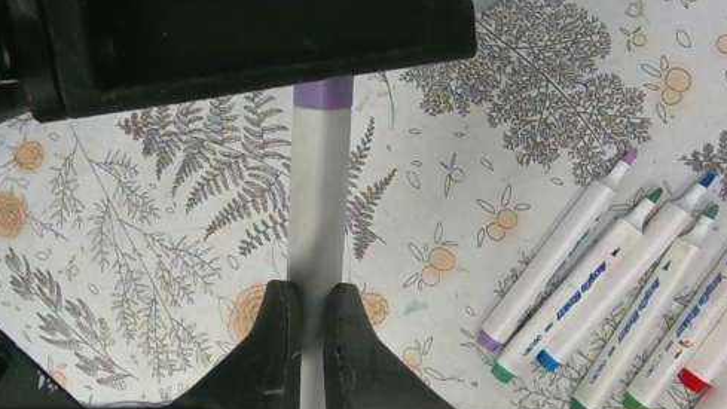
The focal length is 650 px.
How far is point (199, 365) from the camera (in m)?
0.352
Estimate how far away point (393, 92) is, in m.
0.317
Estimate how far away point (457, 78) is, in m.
0.308
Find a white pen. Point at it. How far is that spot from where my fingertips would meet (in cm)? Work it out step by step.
Where the fingertips would meet: at (317, 298), depth: about 14.9 cm
White pen: at (501, 323), depth: about 29.8 cm
Forward = object depth - fingertip depth = 29.8 - 14.9 = 14.9 cm
Right of the fingertips: about 8.5 cm
Down from the fingertips: about 3.0 cm
Straight-line distance = sqrt(forward^2 + right^2 + down^2) = sqrt(14.9^2 + 8.5^2 + 3.0^2) = 17.4 cm
